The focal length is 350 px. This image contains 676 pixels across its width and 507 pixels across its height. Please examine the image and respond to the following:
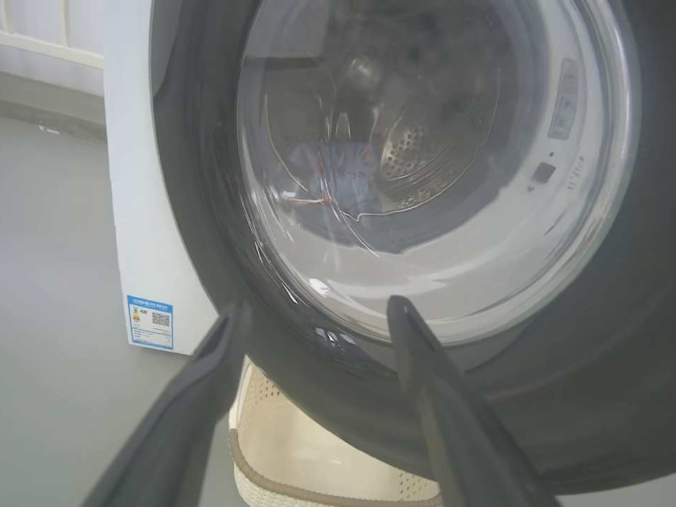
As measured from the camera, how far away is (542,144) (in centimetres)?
38.9

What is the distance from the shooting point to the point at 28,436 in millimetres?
417

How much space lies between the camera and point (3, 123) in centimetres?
94.4

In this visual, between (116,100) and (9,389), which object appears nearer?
(116,100)

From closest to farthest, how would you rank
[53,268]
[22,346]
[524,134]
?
[524,134] < [22,346] < [53,268]

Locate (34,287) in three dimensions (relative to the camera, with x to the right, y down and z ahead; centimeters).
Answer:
(-55.8, 6.4, 59.4)

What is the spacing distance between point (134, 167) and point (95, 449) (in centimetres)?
37.0

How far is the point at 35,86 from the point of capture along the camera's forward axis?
98.4cm

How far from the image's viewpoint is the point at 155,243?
42.7 cm

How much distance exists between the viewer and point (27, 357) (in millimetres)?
495

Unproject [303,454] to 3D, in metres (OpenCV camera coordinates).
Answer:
(-0.052, 0.302, 0.510)

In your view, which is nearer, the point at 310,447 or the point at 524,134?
the point at 524,134

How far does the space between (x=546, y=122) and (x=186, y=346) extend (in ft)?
1.917

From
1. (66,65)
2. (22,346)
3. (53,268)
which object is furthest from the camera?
(66,65)

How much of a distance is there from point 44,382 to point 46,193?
542mm

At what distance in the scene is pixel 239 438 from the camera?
15.90 inches

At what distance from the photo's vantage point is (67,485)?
1.281ft

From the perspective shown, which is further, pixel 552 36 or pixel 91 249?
pixel 91 249

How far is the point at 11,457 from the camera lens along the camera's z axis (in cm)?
39.2

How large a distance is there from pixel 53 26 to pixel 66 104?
21.1 cm

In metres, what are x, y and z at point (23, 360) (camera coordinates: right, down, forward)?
(-0.478, 0.163, 0.490)

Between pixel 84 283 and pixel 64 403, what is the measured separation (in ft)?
0.828

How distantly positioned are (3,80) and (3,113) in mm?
126
